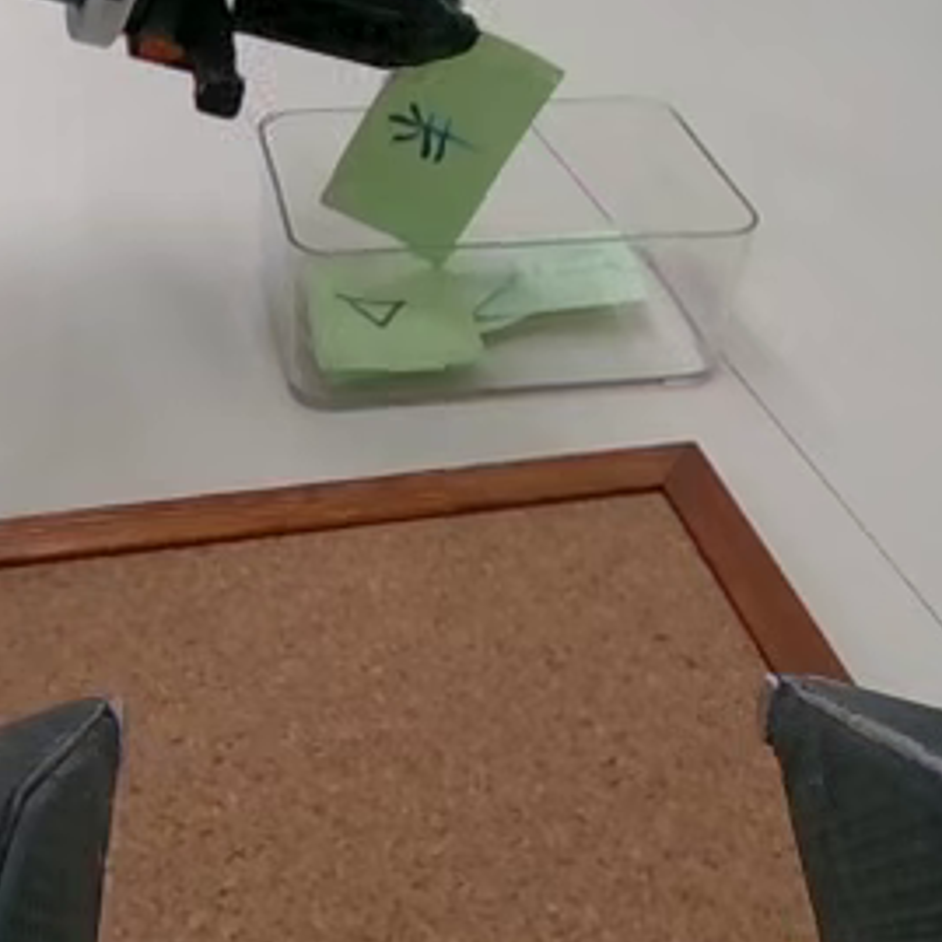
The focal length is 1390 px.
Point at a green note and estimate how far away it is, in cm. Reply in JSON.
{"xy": [421, 166], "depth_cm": 45.8}
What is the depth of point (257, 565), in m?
0.365
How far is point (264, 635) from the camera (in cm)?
34.5
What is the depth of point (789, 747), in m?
0.102
